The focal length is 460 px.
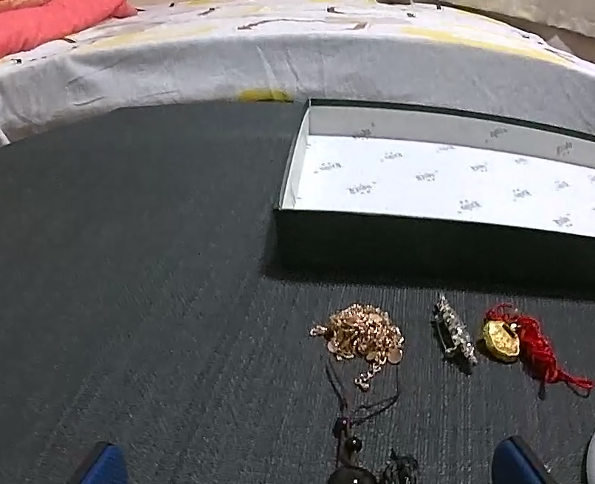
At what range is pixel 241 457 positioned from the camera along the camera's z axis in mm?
144

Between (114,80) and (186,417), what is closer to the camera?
(186,417)

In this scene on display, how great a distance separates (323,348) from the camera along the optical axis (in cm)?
18.9

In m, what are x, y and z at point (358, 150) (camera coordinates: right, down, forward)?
(0.050, -0.077, 0.370)

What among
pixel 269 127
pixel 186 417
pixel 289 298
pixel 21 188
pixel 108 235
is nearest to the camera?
pixel 186 417

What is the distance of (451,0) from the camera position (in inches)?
63.72

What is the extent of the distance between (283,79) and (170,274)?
439 mm

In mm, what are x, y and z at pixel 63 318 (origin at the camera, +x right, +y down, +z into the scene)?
(-120, 35, 206)

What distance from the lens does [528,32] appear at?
1.639 meters

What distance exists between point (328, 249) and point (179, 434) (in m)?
0.116

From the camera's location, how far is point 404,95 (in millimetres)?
577

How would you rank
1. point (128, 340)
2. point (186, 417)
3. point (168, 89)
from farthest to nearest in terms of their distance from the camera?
point (168, 89) > point (128, 340) > point (186, 417)

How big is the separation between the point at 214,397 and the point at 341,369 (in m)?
0.053

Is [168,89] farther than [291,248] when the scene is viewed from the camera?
Yes

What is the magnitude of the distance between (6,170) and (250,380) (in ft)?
1.293

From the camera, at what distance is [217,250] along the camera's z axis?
0.835ft

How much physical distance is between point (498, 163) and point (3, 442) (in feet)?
1.301

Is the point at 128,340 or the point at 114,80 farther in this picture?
the point at 114,80

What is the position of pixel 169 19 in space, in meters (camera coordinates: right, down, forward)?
(-0.325, -0.583, 1.034)

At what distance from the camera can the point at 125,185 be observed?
338 millimetres

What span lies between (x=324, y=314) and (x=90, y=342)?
4.38 inches

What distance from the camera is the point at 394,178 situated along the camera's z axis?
32.5cm

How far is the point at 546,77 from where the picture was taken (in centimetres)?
53.4
